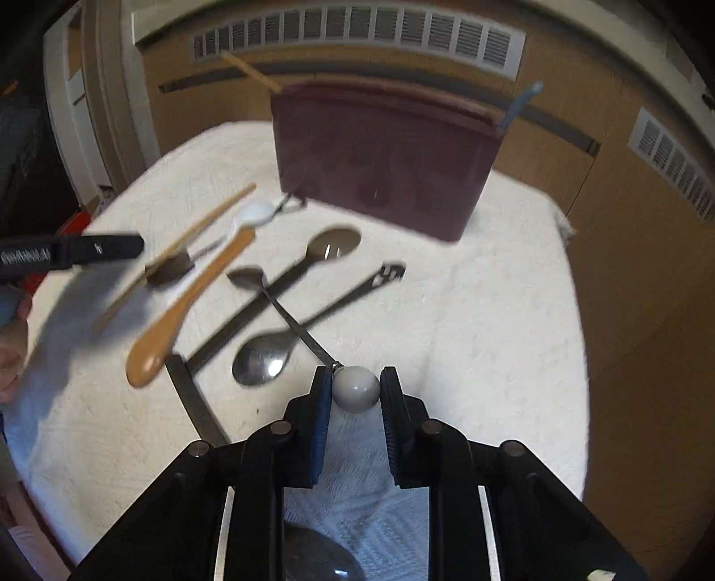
Find the distance between the point at (532, 311) and the camera. Round it.
Somewhere near 18 centimetres.
how far apart the point at (532, 311) and the point at (542, 165)
Round it.
It's about 27 centimetres.
Can you estimate how far the point at (418, 139) is from the point at (529, 387)? Round it.
Approximately 18 centimetres.
Is the point at (323, 117) in excess of 27 centimetres from the lens? (Y/N)
N
From the camera, how far is the point at (411, 262)? Round it.
Roughly 20 centimetres.
Looking at this photo, what's the depth of the point at (418, 139)? Round it.
That's 16 centimetres.
Checking: how far is the point at (542, 165) from my camera right now? Round it.
About 29 centimetres.
